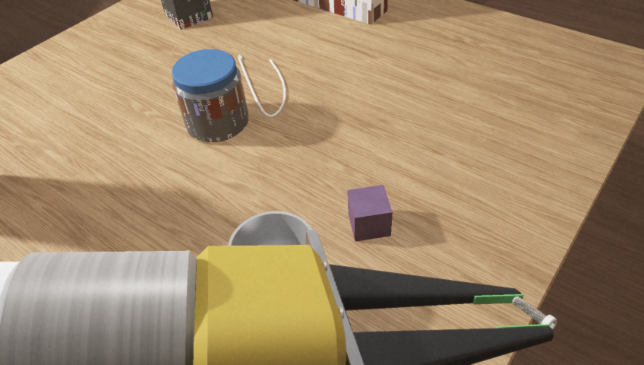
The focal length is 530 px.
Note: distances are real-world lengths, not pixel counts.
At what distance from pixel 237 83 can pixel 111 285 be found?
50.9 centimetres

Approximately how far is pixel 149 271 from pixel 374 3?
771mm

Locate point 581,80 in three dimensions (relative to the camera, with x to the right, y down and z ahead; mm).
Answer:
(375, -148, 765)

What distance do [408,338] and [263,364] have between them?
0.219 ft

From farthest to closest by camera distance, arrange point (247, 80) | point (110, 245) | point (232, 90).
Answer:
point (247, 80), point (232, 90), point (110, 245)

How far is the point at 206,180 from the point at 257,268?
457 millimetres

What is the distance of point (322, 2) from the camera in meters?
0.936

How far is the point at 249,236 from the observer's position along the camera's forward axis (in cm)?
52.5

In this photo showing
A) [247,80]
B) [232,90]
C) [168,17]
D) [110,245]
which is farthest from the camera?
[168,17]

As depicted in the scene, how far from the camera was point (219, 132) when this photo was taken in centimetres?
69.8

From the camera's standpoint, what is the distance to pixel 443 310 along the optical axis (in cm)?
52.4

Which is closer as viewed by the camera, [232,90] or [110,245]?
[110,245]

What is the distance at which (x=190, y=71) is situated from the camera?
66.6cm

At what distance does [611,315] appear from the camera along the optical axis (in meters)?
1.527

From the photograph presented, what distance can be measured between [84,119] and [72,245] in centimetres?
23.5

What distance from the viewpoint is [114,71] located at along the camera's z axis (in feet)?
2.785

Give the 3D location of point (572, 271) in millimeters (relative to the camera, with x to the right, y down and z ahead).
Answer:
(772, 273, 1635)

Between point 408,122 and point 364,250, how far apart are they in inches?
8.78

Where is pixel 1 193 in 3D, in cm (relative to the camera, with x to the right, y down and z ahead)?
(-40.6, 1.4, 67.2)

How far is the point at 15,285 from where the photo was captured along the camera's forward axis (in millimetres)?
190

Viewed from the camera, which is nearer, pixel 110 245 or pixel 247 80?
pixel 110 245

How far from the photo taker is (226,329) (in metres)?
0.193

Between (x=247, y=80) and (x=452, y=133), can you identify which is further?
(x=247, y=80)
